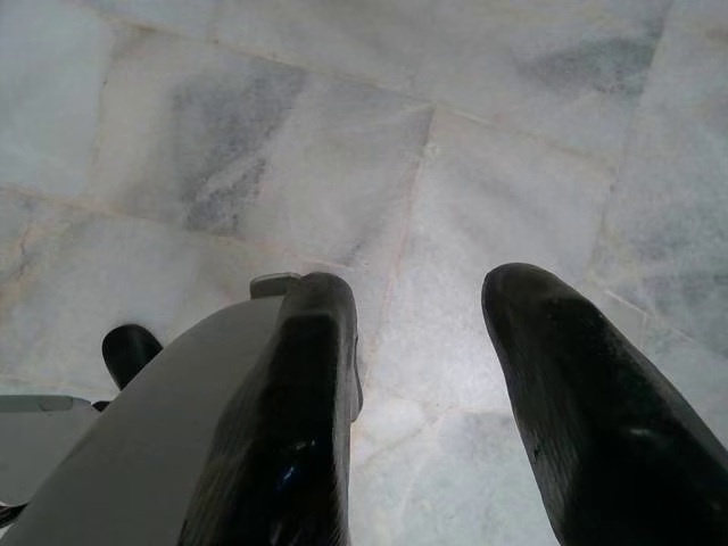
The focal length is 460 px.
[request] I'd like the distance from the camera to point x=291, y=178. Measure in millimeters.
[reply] Depth: 618 mm.
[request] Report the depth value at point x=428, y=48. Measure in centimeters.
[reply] Somewhere near 62.7 cm.
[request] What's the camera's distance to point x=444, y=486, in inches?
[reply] Somewhere near 24.8 in.
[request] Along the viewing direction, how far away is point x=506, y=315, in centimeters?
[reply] Its depth is about 8.6 cm.
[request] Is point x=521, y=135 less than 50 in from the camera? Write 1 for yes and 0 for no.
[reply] 1
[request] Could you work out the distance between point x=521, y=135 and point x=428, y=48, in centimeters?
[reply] About 17.6 cm.
